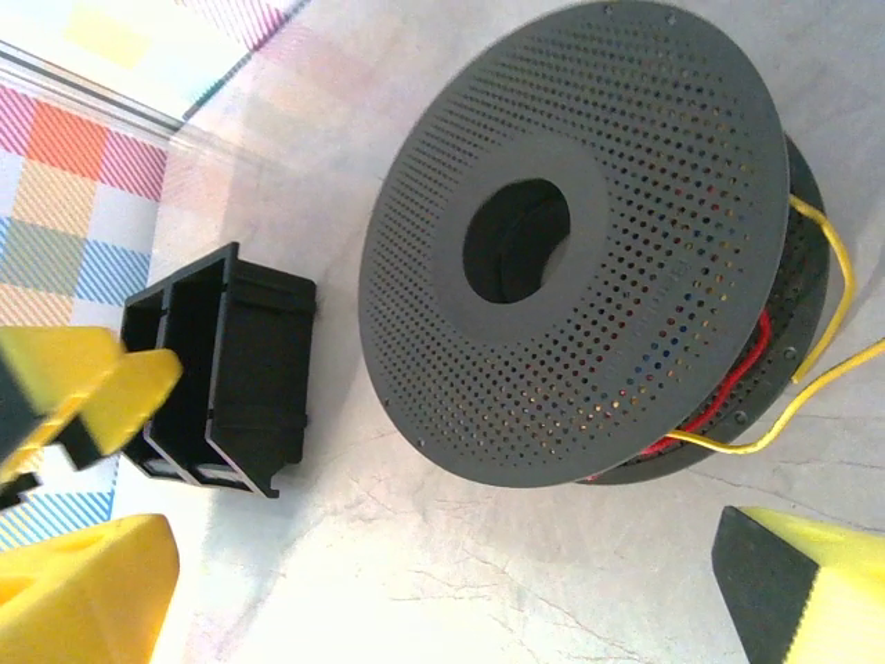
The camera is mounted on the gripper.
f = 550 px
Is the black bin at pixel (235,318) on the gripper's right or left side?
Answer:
left
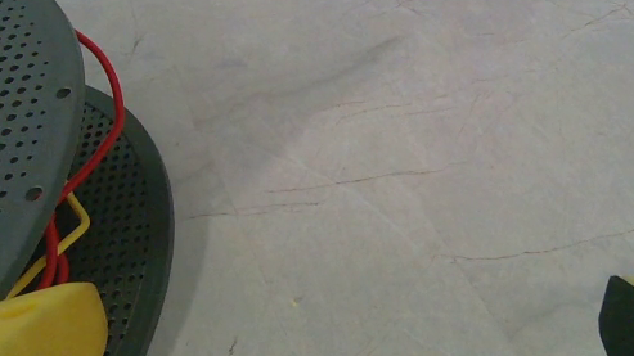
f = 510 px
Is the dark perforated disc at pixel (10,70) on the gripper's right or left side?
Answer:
left
